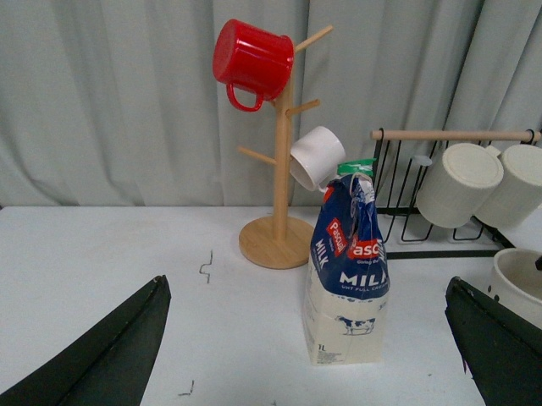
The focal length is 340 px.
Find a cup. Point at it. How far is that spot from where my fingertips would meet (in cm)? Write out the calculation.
Where the fingertips would meet: pixel (300, 279), depth: about 10.2 cm
Cup: pixel (252, 58), depth: about 35.0 cm
Ahead = object depth - fingertip depth = 35.0 - 10.2 = 24.8 cm
Right of the fingertips: about -2.8 cm
Down from the fingertips: about -17.7 cm
Straight-line distance = sqrt(ahead^2 + right^2 + down^2) = sqrt(24.8^2 + (-2.8)^2 + (-17.7)^2) = 30.6 cm
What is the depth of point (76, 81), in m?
0.47
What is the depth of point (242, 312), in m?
0.42
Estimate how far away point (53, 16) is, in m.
0.42
